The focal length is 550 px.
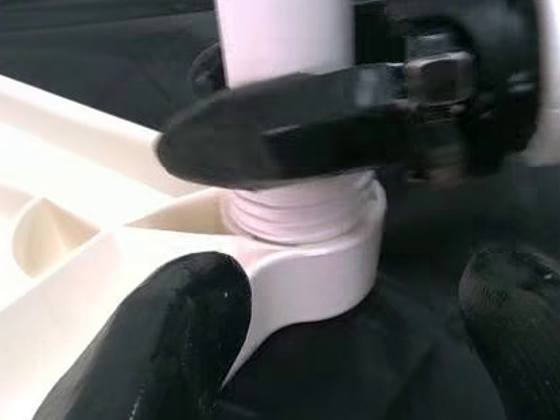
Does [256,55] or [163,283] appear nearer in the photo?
[163,283]

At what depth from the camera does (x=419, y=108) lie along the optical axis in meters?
0.12

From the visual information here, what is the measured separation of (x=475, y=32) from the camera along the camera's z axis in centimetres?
11.8

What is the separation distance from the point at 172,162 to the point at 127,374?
0.09 meters

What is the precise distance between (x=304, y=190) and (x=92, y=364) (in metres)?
0.10

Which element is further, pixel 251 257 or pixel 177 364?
pixel 251 257

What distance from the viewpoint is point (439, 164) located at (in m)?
0.13

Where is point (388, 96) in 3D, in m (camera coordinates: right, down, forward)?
(0.024, -0.025, 0.119)

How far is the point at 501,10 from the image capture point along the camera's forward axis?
118mm

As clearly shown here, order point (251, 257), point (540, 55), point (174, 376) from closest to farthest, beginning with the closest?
point (174, 376) → point (540, 55) → point (251, 257)

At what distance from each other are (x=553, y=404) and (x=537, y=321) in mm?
11

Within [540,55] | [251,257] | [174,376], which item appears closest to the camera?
[174,376]

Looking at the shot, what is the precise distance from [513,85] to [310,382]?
0.11 m

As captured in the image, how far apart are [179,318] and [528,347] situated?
0.05 meters

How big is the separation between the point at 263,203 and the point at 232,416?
6.5cm

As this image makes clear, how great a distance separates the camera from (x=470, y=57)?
4.60 inches

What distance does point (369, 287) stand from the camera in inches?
7.70

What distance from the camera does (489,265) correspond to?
0.09 meters

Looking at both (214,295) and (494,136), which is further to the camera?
(494,136)

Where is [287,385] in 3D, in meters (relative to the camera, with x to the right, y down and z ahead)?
(0.002, 0.056, 0.172)

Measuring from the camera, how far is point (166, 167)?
0.490ft

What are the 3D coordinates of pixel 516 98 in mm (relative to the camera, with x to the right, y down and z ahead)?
(52, -25, 120)

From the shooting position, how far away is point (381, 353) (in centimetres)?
17.9
